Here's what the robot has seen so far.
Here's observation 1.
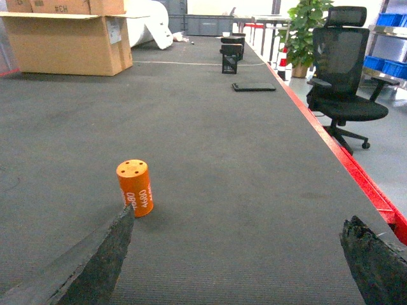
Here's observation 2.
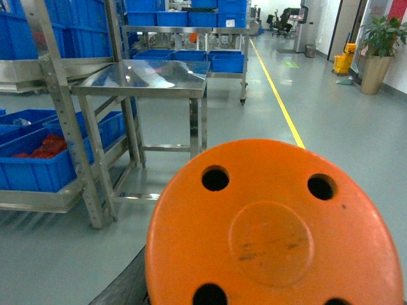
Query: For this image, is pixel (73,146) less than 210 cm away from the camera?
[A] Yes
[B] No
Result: [A]
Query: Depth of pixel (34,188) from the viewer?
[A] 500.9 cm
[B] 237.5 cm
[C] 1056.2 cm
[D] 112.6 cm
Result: [D]
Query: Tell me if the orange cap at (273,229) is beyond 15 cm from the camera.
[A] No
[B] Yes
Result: [A]
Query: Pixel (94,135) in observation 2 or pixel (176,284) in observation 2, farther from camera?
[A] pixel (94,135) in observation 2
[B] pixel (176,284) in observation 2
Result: [A]
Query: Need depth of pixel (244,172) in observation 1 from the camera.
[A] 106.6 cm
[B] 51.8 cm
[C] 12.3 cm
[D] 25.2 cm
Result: [B]
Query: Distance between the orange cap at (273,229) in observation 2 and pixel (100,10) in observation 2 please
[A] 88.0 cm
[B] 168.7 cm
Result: [B]
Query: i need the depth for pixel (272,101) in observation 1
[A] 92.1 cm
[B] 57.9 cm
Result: [A]
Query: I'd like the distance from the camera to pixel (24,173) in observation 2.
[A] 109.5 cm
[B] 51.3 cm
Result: [A]
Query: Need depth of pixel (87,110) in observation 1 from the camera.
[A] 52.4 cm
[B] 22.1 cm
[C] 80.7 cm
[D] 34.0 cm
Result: [C]
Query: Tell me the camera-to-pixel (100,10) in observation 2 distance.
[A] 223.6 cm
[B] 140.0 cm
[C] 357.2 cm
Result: [B]
